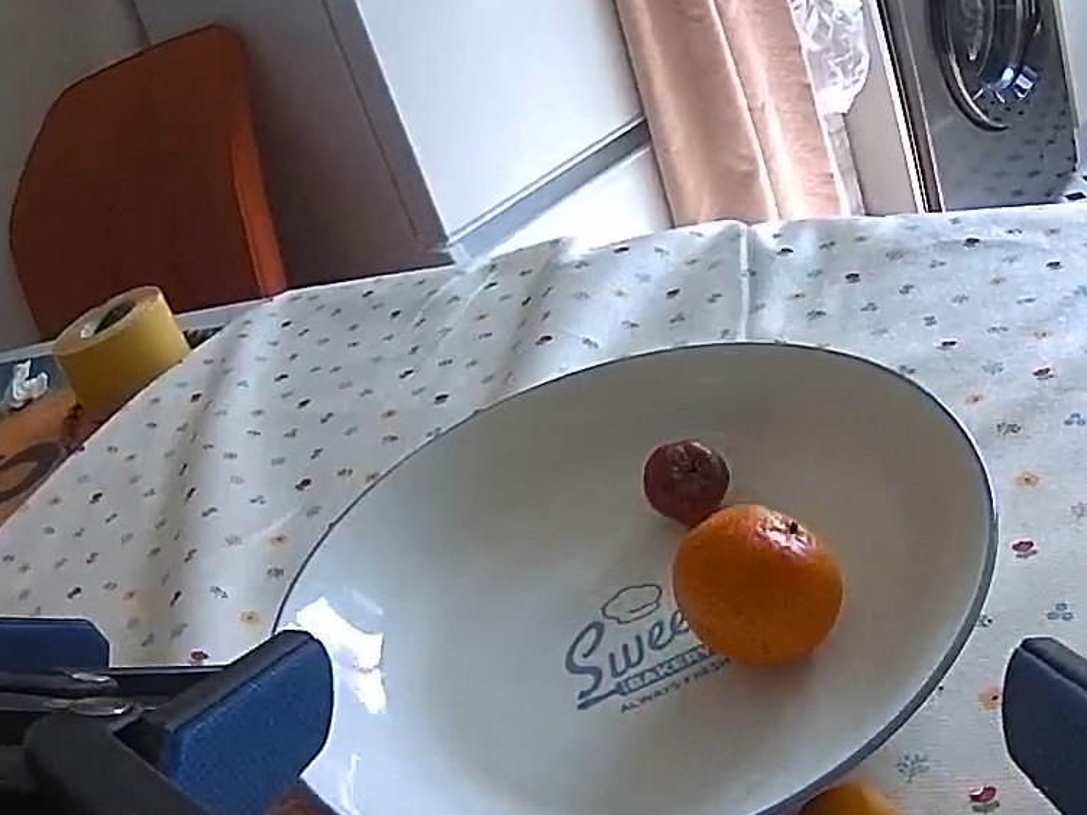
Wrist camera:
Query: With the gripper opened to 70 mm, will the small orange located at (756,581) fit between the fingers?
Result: yes
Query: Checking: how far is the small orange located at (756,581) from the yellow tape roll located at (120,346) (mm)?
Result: 461 mm
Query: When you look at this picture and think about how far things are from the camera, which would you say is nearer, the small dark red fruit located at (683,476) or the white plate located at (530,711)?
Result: the white plate
